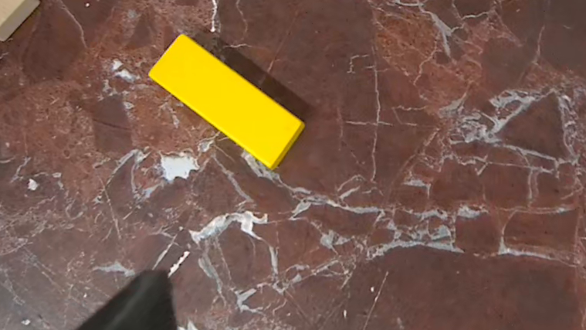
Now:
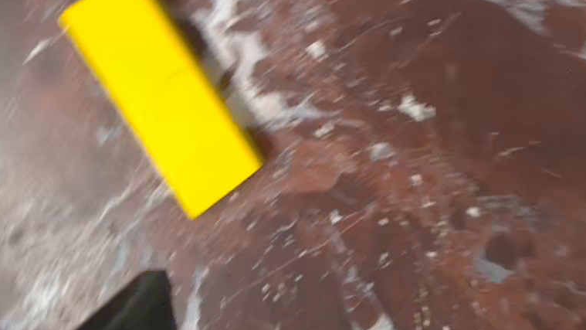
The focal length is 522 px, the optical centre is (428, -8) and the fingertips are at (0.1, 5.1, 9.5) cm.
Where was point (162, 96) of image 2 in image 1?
out of view
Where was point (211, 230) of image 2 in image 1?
out of view
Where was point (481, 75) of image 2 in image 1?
[424, 313]
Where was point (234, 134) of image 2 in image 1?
out of view
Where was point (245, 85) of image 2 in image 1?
out of view
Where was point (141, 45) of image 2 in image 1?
out of view
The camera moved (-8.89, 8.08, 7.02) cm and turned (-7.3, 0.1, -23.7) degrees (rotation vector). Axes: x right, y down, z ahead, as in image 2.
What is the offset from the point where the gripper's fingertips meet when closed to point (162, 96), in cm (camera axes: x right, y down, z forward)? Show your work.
Match in image 1: out of view, so can't triangulate
Depth ≈ 20.5 cm
Right of the camera ≈ -10.5 cm
Down from the camera ≈ 3.8 cm
From the fingertips = (right, down, depth) - fingertips = (-10.5, 3.8, 20.5) - (0.1, 5.1, 9.5) = (-10.6, -1.3, 11.0) cm
Between the fingers? no
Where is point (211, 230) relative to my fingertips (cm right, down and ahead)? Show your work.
Match in image 1: out of view, so can't triangulate
Depth ≈ 21.6 cm
Right of the camera ≈ -9.0 cm
Down from the camera ≈ 9.2 cm
From the fingertips = (right, down, depth) - fingertips = (-9.0, 9.2, 21.6) - (0.1, 5.1, 9.5) = (-9.1, 4.1, 12.1) cm
Between the fingers? no
